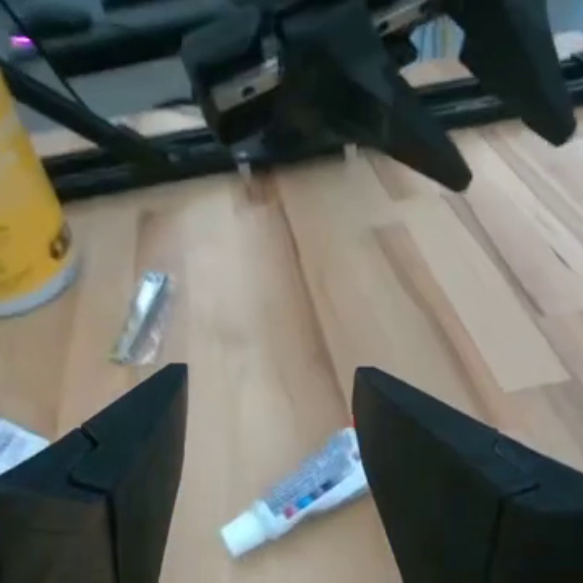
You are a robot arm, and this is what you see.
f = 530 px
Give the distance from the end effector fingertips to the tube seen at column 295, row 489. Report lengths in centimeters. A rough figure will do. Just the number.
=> 18
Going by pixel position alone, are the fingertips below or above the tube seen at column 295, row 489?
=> above
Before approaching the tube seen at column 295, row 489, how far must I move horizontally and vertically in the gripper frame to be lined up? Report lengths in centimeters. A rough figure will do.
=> right by 2; down by 13
